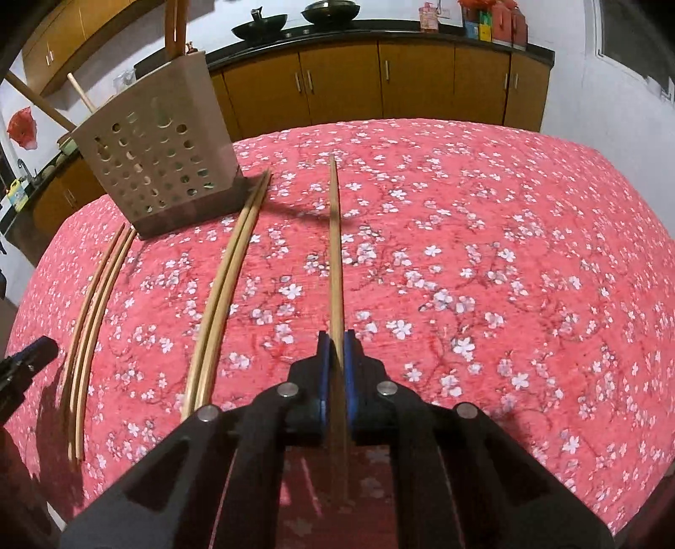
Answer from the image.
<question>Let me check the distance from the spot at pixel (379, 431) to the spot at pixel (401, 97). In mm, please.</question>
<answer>1469 mm</answer>
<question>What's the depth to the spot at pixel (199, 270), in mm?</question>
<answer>177 mm</answer>
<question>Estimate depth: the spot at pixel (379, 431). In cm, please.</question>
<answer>6.6 cm</answer>
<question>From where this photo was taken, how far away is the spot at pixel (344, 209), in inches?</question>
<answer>7.8 in</answer>
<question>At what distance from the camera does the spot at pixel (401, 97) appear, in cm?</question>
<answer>110.4 cm</answer>
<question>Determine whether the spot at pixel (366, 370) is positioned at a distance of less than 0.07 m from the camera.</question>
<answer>no</answer>
